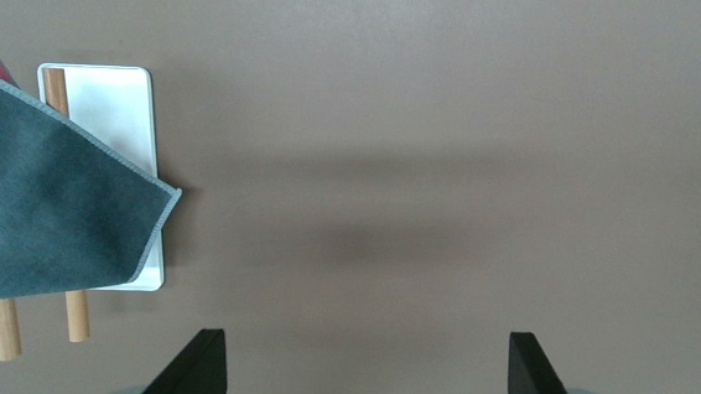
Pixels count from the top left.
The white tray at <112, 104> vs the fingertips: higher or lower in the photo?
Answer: Higher.
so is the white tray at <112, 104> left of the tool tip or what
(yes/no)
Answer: Yes.
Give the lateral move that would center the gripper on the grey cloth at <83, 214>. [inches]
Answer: 10.0 left
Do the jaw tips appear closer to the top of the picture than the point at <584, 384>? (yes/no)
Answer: Yes.
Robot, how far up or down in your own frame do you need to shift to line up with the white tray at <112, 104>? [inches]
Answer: 3.5 up
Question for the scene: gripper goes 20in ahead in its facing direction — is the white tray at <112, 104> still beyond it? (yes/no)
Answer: No.
